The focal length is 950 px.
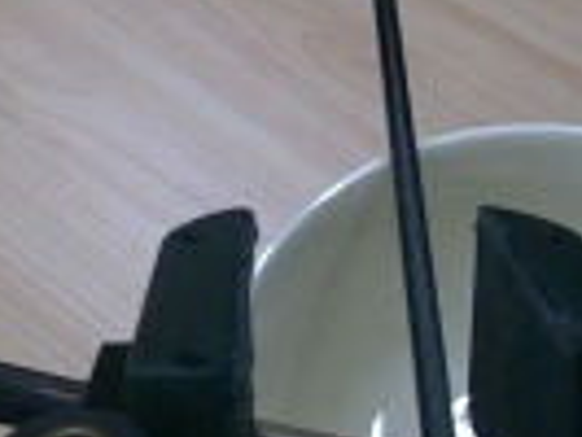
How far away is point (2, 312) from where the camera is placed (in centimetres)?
24.2

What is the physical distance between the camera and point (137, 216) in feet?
0.85

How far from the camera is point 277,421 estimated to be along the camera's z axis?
0.17 meters

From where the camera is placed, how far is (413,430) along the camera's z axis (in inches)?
7.74

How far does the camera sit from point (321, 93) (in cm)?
28.4

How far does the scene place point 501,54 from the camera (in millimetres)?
293

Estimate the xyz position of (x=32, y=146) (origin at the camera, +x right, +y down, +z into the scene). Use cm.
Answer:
(-7.4, -2.1, 27.3)

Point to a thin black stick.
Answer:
(396, 89)

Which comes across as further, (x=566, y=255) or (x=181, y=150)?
(x=181, y=150)

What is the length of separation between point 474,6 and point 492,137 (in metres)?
0.14

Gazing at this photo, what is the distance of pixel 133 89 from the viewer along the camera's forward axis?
0.28m

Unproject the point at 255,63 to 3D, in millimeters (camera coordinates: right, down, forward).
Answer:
(-11, -48, 291)

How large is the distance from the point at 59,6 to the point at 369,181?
168 mm

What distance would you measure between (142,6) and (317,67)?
62mm

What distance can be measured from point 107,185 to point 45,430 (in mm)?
199

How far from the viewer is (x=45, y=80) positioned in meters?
0.29
